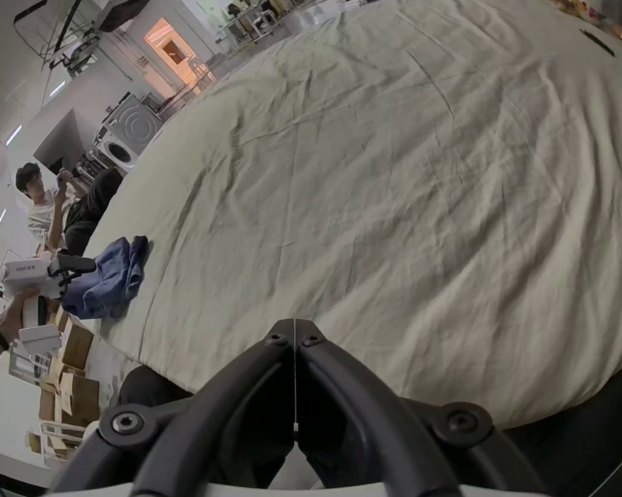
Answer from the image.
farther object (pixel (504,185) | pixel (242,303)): Pixel (242,303).
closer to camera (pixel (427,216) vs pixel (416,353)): Pixel (416,353).
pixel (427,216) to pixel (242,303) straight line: 7 inches.
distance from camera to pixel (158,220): 17 inches.
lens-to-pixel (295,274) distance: 9 inches.
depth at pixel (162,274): 13 inches.
